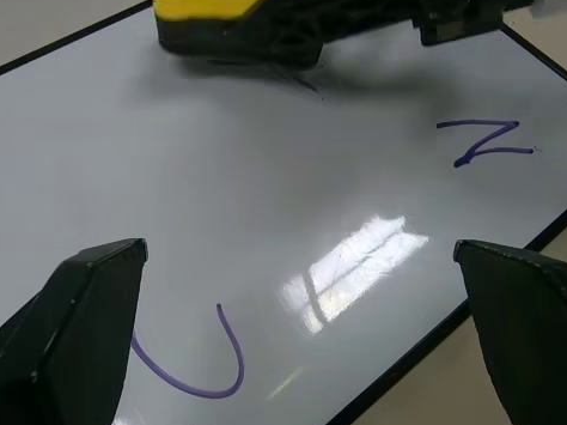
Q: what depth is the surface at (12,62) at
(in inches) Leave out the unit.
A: 8.1
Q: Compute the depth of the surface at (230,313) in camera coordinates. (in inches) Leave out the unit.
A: 6.3
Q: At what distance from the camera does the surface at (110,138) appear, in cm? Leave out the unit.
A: 18.7
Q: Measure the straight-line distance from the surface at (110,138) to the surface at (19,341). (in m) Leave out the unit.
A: 0.138
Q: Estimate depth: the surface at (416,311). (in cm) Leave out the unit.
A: 16.4
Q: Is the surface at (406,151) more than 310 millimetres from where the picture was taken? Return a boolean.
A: false
